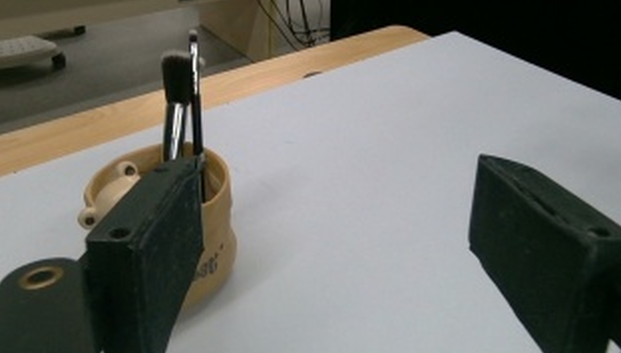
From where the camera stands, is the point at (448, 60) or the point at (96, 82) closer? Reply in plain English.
Between the point at (448, 60) and the point at (96, 82), the lens is nearest to the point at (448, 60).
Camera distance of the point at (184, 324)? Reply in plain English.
The point at (184, 324) is at a depth of 257 millimeters.
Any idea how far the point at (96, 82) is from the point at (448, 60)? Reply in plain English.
The straight-line distance between the point at (96, 82) and the point at (448, 60) is 1461 millimeters.
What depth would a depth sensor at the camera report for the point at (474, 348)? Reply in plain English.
The scene depth at the point at (474, 348) is 263 millimeters.
